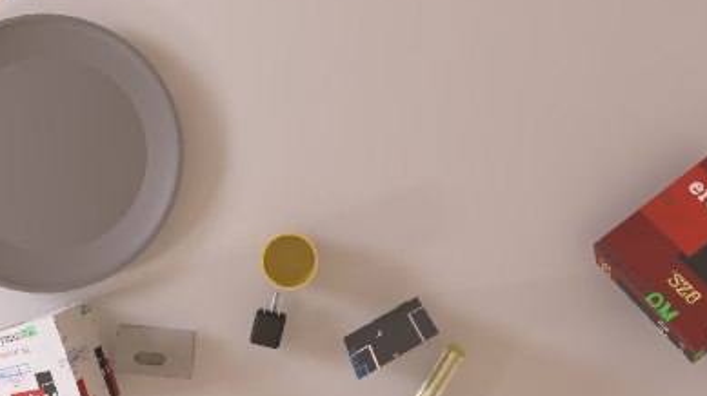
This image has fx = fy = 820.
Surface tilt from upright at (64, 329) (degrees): 3
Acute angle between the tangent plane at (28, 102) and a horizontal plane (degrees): 0
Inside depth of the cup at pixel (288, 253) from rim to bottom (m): 0.035
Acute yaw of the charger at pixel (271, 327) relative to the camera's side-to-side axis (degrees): 77
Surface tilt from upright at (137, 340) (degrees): 89
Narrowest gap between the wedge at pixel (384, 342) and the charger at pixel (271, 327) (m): 0.055
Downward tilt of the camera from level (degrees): 88
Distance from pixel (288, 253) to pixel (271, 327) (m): 0.069
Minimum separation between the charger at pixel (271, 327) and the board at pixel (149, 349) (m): 0.051
